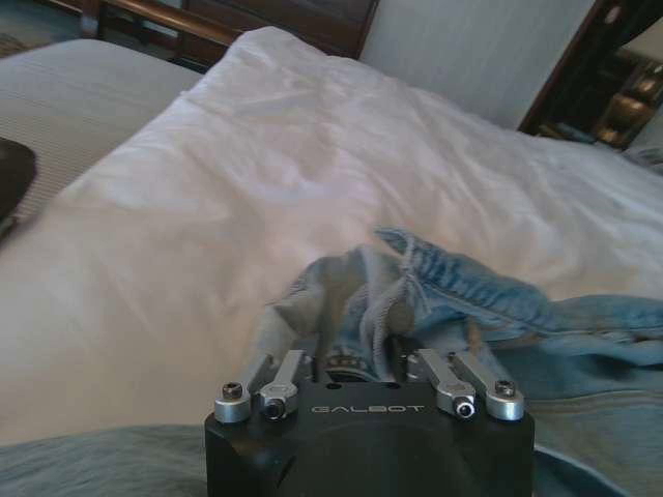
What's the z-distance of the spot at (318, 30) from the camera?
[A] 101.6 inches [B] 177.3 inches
A
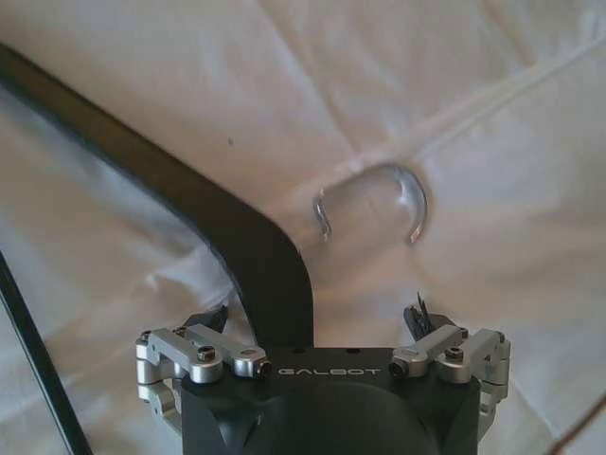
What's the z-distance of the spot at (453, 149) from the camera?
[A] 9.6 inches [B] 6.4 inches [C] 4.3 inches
A
